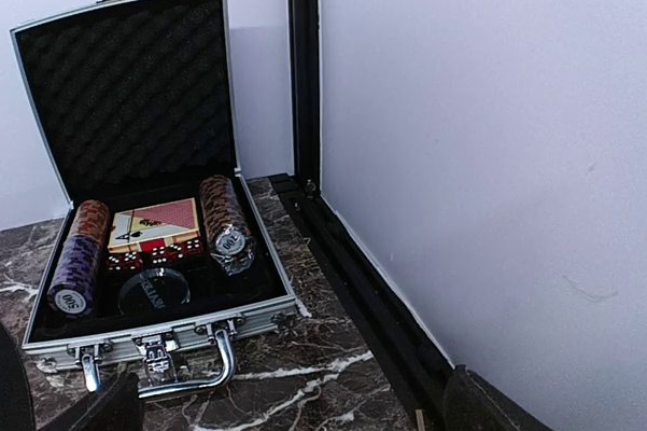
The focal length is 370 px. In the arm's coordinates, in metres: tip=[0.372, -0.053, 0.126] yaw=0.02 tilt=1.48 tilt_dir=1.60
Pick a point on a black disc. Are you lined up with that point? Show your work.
Black disc: pixel (154, 292)
Going straight down, the gripper lands: below the picture
Error right in the picture: about -0.116 m
Error up in the picture: about 0.151 m
Picture right, in the arm's axes = (cos(yaw), sin(yaw)) = (cos(0.02), sin(0.02)) = (1.000, 0.020)
Picture up, in the arm's axes = (-sin(yaw), cos(yaw)) = (-0.020, 1.000)
Move = error right * picture right + error up * picture up = -0.116 * (1.000, 0.020) + 0.151 * (-0.020, 1.000) = (-0.119, 0.149) m
Target = tip + move = (0.372, -0.053) + (-0.119, 0.149) = (0.253, 0.096) m
Length of the move = sqrt((-0.119)^2 + 0.149^2) = 0.191 m
Lined up (within 0.02 m)? 0.191 >= 0.02, so no
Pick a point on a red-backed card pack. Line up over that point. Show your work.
Red-backed card pack: pixel (157, 225)
Going straight down, the gripper lands: below the picture
Error right in the picture: about -0.133 m
Error up in the picture: about 0.228 m
Picture right, in the arm's axes = (cos(yaw), sin(yaw)) = (cos(0.02), sin(0.02)) = (1.000, 0.020)
Picture up, in the arm's axes = (-sin(yaw), cos(yaw)) = (-0.020, 1.000)
Move = error right * picture right + error up * picture up = -0.133 * (1.000, 0.020) + 0.228 * (-0.020, 1.000) = (-0.138, 0.225) m
Target = tip + move = (0.372, -0.053) + (-0.138, 0.225) = (0.234, 0.172) m
Length of the move = sqrt((-0.138)^2 + 0.225^2) = 0.264 m
Lined up to begin with (within 0.02 m)? 0.264 >= 0.02, so no
